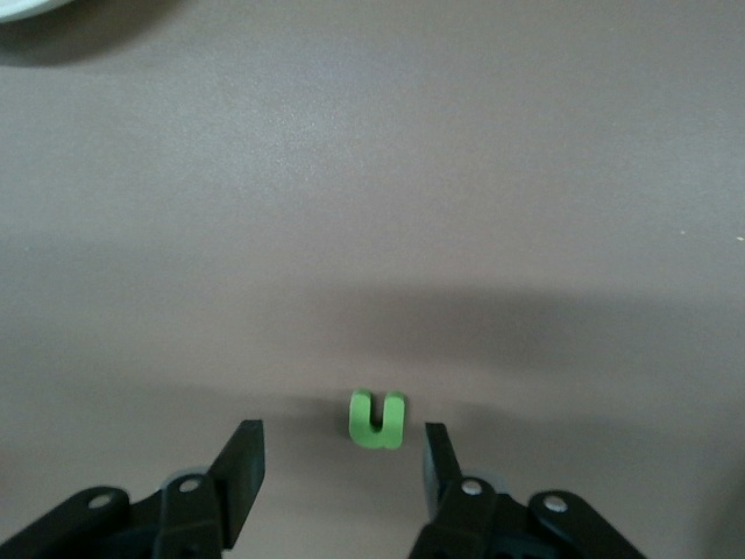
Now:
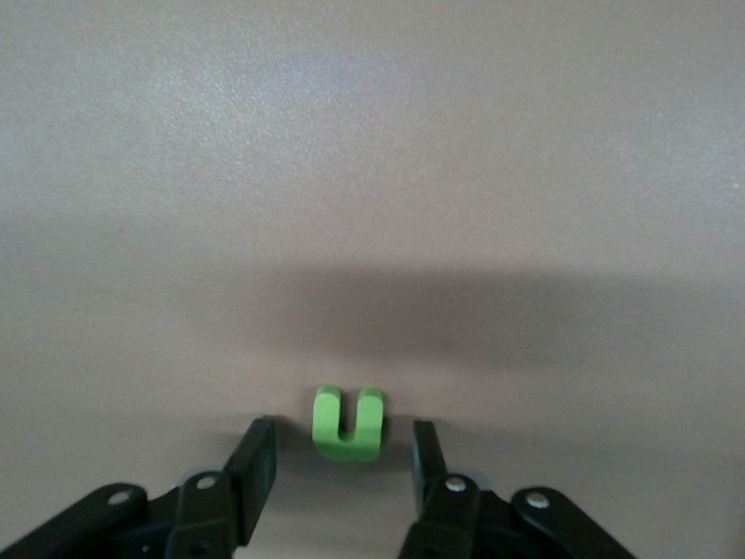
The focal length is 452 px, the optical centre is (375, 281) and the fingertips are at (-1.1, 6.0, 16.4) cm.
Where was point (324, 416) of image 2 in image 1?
[357, 410]
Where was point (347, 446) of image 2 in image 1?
[376, 435]
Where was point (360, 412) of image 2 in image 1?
[386, 408]
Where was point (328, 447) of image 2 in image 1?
[361, 436]
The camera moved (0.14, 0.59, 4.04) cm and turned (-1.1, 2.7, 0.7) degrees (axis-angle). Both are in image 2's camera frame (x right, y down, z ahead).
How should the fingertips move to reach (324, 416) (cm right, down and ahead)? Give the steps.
Match in image 1: (357, 410)
Lens distortion: small
With the camera's turn undone = (357, 410) rotated by (1.1, -2.7, -0.7) degrees = (337, 401)
Parallax in y = 401 - 416 = -15 px
Pixels from centre = 401 - 281 = 120 px
Depth = (focal length * move down - pixels from centre * move ahead) / parallax = (452 * 0.59 - 120 * 4.04) / (-15) = (266.68 - 484.8) / (-15) = -218.12 / (-15) = 14.5 cm
Right of the camera = (x - centre x) * depth / focal length = (324 - 375) * 14.5 / 452 = -1.6 cm
Down from the camera = (y - centre y) * depth / focal length = (416 - 281) * 14.5 / 452 = 4.3 cm
Offset = (right, down, depth) - fingertips = (-1.6, 4.3, 14.5) - (-1.1, 6.0, 16.4) = (-0.5, -1.7, -1.9) cm
If I closed now, would that point be between the fingertips? no
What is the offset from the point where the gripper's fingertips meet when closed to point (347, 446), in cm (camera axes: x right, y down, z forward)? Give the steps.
Match in image 1: (376, 435)
Lens distortion: small
With the camera's turn undone = (376, 435) rotated by (1.1, -2.7, -0.7) degrees = (357, 426)
Parallax in y = 426 - 446 = -20 px
Pixels from centre = 426 - 281 = 145 px
Depth = (focal length * move down - pixels from centre * move ahead) / parallax = (452 * 0.59 - 145 * 4.04) / (-20) = (266.68 - 585.8) / (-20) = -319.12 / (-20) = 16.0 cm
Right of the camera = (x - centre x) * depth / focal length = (347 - 375) * 16.0 / 452 = -1.0 cm
Down from the camera = (y - centre y) * depth / focal length = (446 - 281) * 16.0 / 452 = 5.8 cm
Offset = (right, down, depth) - fingertips = (-1.0, 5.8, 16.0) - (-1.1, 6.0, 16.4) = (0.1, -0.2, -0.4) cm
If I closed now, would that point be between the fingertips? yes
